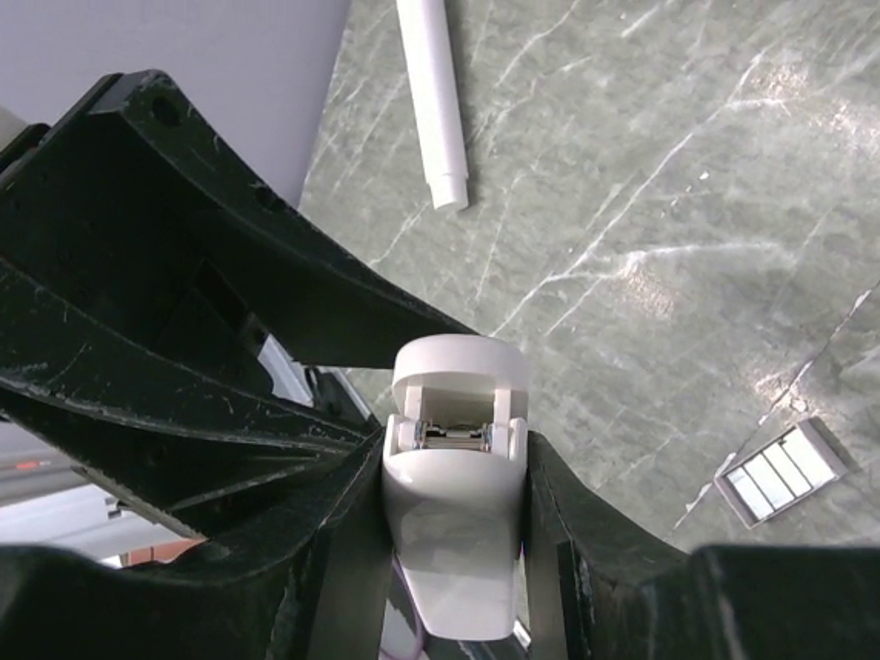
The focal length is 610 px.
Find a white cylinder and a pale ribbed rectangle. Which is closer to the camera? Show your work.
White cylinder: pixel (448, 183), depth ≈ 43.4 cm
Pale ribbed rectangle: pixel (770, 483), depth ≈ 30.2 cm
Comparison: 30.2 < 43.4
Closer: pale ribbed rectangle
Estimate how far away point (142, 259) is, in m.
0.162
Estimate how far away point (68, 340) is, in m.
0.125
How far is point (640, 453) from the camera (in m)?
0.360
